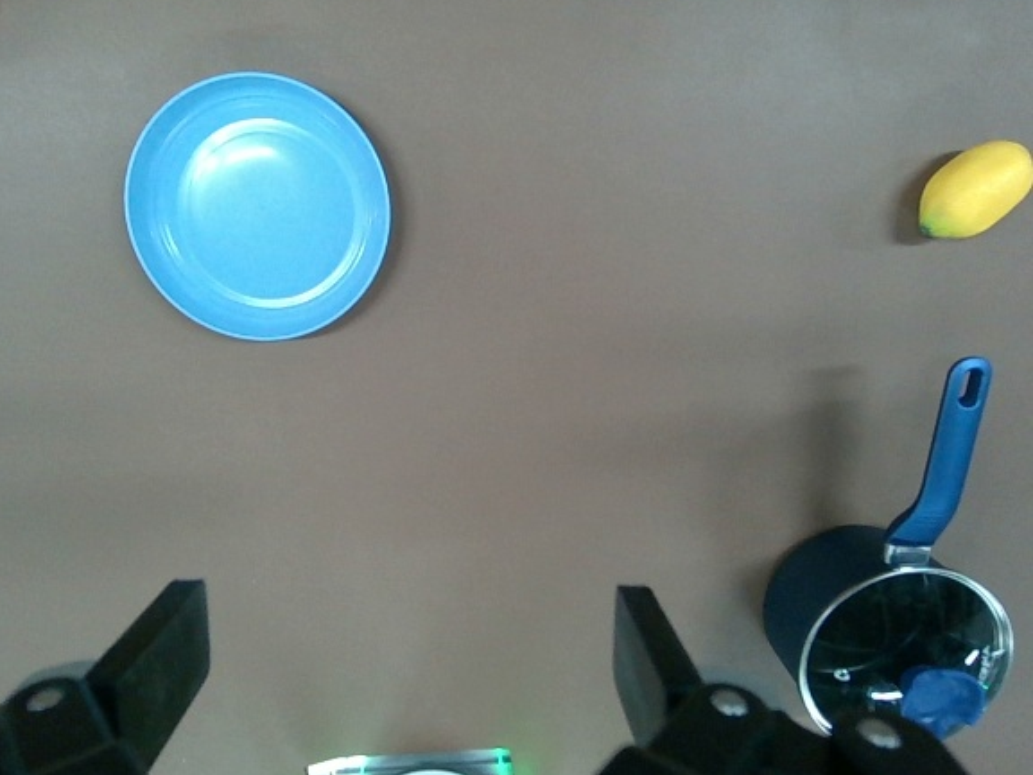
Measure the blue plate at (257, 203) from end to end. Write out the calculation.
Real size ≈ 20.3 cm
Opposite edges: (160, 109), (354, 303)
Apparent size = √((354 - 160)² + (303 - 109)²) = 274 px
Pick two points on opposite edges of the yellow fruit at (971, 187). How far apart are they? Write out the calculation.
Real size ≈ 5.8 cm
Opposite edges: (951, 160), (997, 221)
Apparent size = √((997 - 951)² + (221 - 160)²) = 76 px
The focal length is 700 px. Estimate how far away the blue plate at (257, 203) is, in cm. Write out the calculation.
Distance from the camera = focal length × real size / apparent size = 700 × 20.3 / 274 = 51.9 cm
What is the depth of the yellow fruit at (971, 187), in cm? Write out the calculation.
Distance from the camera = focal length × real size / apparent size = 700 × 5.8 / 76 = 53.4 cm
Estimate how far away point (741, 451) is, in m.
0.599
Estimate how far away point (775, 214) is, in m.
0.554
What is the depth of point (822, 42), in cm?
52.6
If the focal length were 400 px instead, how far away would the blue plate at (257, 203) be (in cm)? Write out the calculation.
Distance from the camera = focal length × real size / apparent size = 400 × 20.3 / 274 = 29.6 cm
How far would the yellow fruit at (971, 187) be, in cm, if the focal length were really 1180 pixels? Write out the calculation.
Distance from the camera = focal length × real size / apparent size = 1180 × 5.8 / 76 = 90.1 cm
